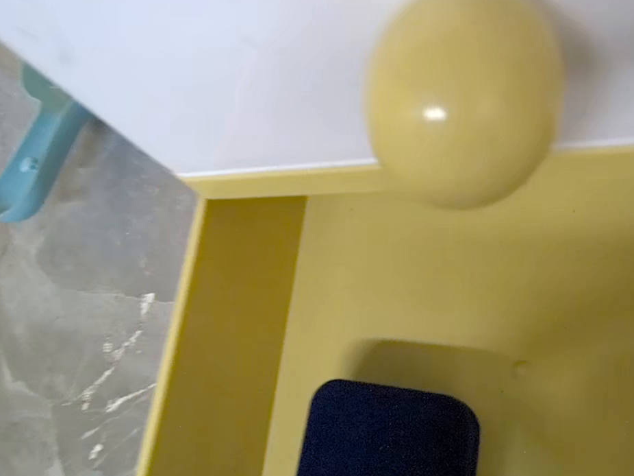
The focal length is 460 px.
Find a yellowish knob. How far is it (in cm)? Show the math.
Position in the image: (465, 69)
Edges: (366, 92), (563, 92)
Apparent span = 563 - 366 = 197 px
Actual span ≈ 2.6 cm
Distance from the camera = focal length * actual span / apparent span = 460 * 2.6 / 197 = 6.1 cm
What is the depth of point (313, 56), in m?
0.079
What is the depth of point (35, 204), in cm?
24.6
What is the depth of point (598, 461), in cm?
13.9
